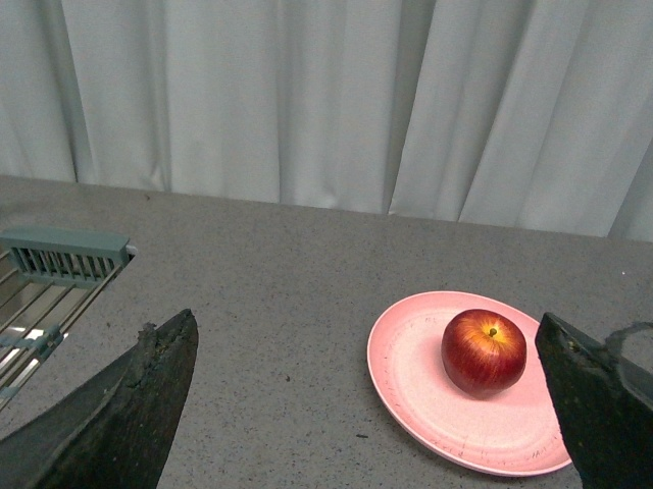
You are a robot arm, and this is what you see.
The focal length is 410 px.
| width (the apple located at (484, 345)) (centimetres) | 7.8 |
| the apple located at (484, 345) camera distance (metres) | 0.381 |
